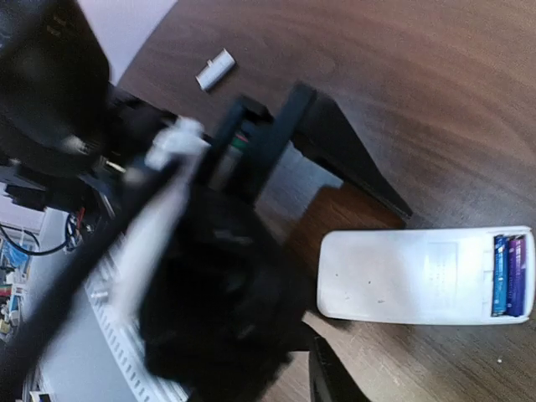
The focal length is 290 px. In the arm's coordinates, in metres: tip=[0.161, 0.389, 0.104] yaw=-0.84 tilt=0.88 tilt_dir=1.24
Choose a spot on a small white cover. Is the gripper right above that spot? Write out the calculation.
Small white cover: pixel (216, 69)
Going straight down, the gripper lands at: (350, 322)
Gap right in the image ≈ -0.120 m
Gap up in the image ≈ 0.258 m
Image right, in the arm's axes = (cos(yaw), sin(yaw)) = (cos(-0.84), sin(-0.84)) = (0.667, -0.745)
Image up, in the arm's axes = (-sin(yaw), cos(yaw)) = (0.745, 0.667)
Move = gap right · image right + gap up · image up = -0.120 · (0.667, -0.745) + 0.258 · (0.745, 0.667) = (0.112, 0.261) m
Goal = tip + move = (0.161, 0.389) + (0.112, 0.261) = (0.273, 0.650) m
Distance to move = √(0.112² + 0.261²) = 0.284 m
Lined up (within 0.02 m)? 0.284 ≥ 0.02, so no
